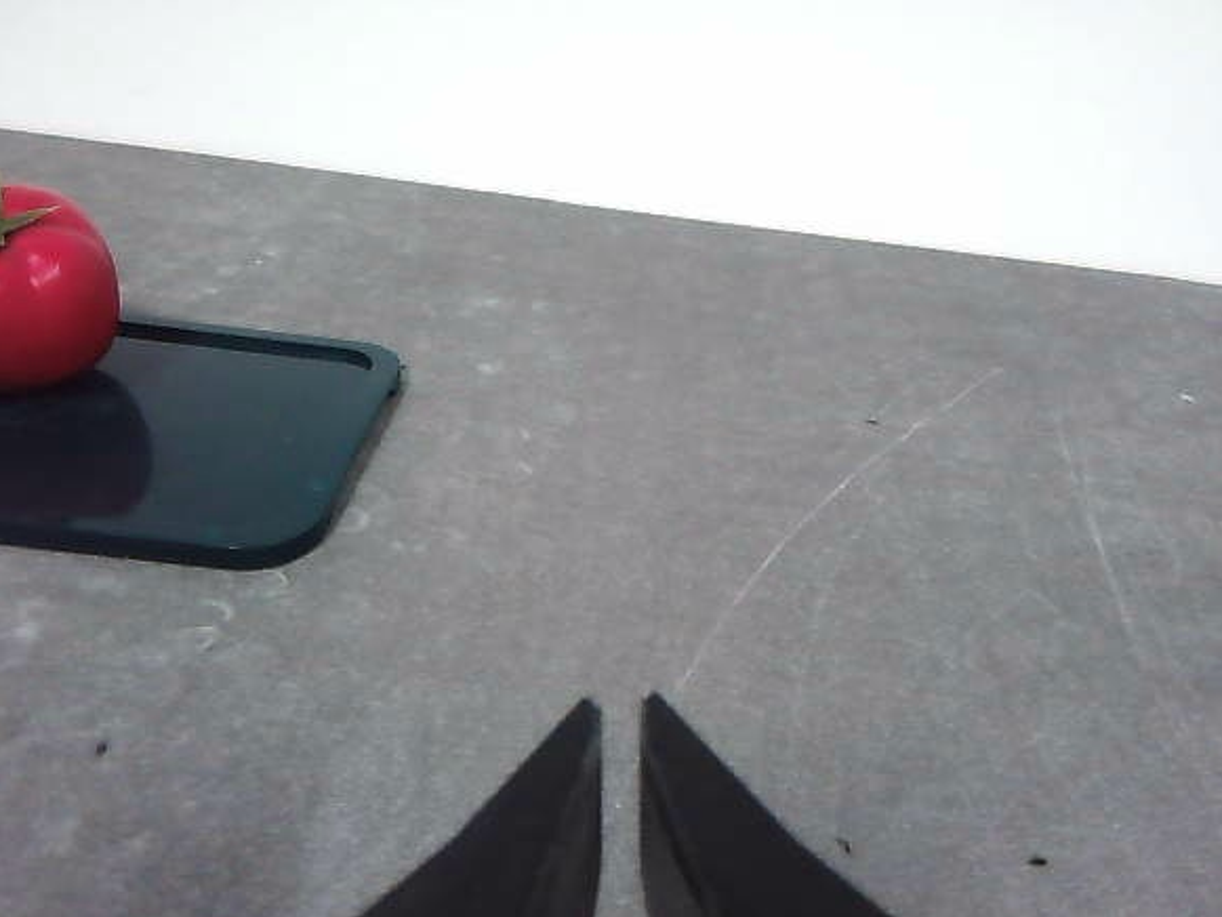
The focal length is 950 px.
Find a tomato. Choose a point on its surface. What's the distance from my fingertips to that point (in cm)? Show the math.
Where the fingertips would meet: at (623, 729), depth: about 12.3 cm
Tomato: at (17, 284), depth: about 34.6 cm
Forward = object depth - fingertip depth = 34.6 - 12.3 = 22.3 cm
Right of the fingertips: about -21.8 cm
Down from the fingertips: about -10.9 cm
Straight-line distance = sqrt(forward^2 + right^2 + down^2) = sqrt(22.3^2 + (-21.8)^2 + (-10.9)^2) = 33.0 cm
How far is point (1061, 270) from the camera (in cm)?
71.4
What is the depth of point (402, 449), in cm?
39.0
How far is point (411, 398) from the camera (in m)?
0.427
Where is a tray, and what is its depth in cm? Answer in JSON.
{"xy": [202, 453], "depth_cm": 36.0}
